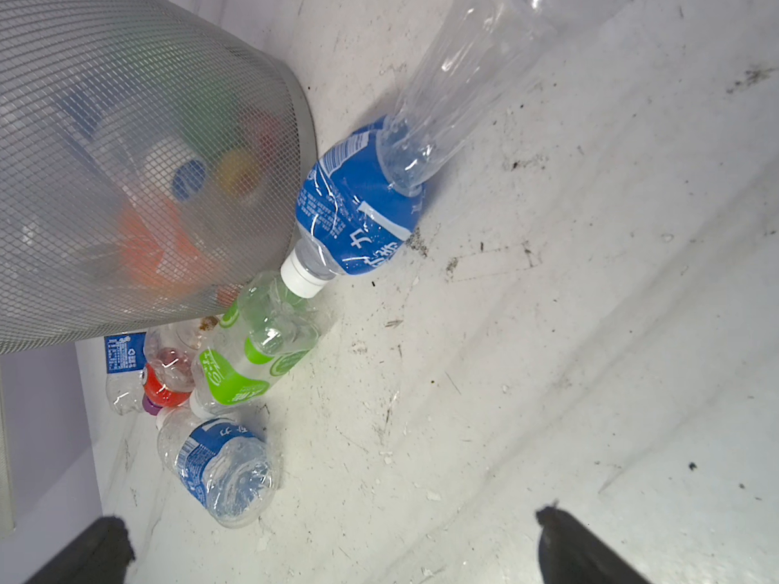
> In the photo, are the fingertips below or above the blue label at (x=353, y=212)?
below
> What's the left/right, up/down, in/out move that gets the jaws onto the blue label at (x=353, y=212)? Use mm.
right by 17 / up by 16 / forward by 163
